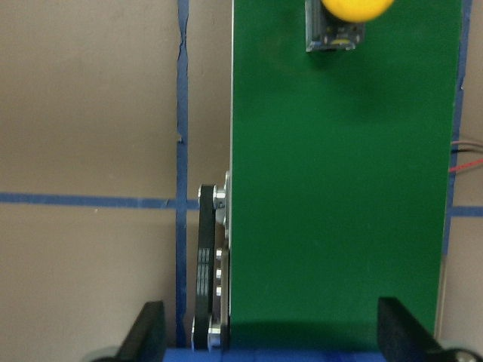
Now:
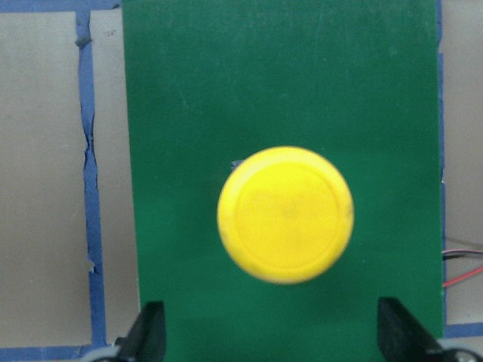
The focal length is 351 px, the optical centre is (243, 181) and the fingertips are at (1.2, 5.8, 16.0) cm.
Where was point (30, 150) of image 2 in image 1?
[136, 42]
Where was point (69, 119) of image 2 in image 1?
[169, 19]
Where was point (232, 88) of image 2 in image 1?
out of view
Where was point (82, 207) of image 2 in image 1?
[174, 91]
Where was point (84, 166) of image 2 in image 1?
[178, 57]
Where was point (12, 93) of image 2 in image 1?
out of view
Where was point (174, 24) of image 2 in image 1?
out of view
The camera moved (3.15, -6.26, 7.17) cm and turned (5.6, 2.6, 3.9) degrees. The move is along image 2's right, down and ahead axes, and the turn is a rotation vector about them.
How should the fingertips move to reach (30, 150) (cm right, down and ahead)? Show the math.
Match in image 1: (136, 42)
Lens distortion: small
Corrected for the turn = (136, 42) rotated by (-5.6, -2.6, -3.9) degrees = (114, 86)
Parallax in x = 114 − 30 = 84 px
Pixels from centre = 114 − 243 = -129 px
Depth = (focal length × move right − pixels from centre × move ahead) ÷ parallax = (351 × 3.15 − (-129) × 7.17) ÷ 84 = (1105.65 − (-924.93)) ÷ 84 = 2030.58 ÷ 84 = 24.2 cm
Right of the camera = (x − centre x) × depth ÷ focal length = (30 − 243) × 24.2 ÷ 351 = -14.7 cm
Down from the camera = (y − centre y) × depth ÷ focal length = (150 − 181) × 24.2 ÷ 351 = -2.1 cm
From the fingertips = (right, down, depth) − fingertips = (-14.7, -2.1, 24.2) − (1.2, 5.8, 16.0) = (-15.9, -7.9, 8.2) cm
Between the fingers? no
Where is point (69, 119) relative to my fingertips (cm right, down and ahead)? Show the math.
Match in image 1: (169, 19)
Lens distortion: small
Corrected for the turn = (169, 19) rotated by (-5.6, -2.6, -3.9) degrees = (146, 63)
Parallax in x = 146 − 69 = 77 px
Pixels from centre = 146 − 243 = -97 px
Depth = (focal length × move right − pixels from centre × move ahead) ÷ parallax = (351 × 3.15 − (-97) × 7.17) ÷ 77 = (1105.65 − (-695.49)) ÷ 77 = 1801.14 ÷ 77 = 23.4 cm
Right of the camera = (x − centre x) × depth ÷ focal length = (69 − 243) × 23.4 ÷ 351 = -11.6 cm
Down from the camera = (y − centre y) × depth ÷ focal length = (119 − 181) × 23.4 ÷ 351 = -4.1 cm
From the fingertips = (right, down, depth) − fingertips = (-11.6, -4.1, 23.4) − (1.2, 5.8, 16.0) = (-12.8, -9.9, 7.4) cm
Between the fingers? no
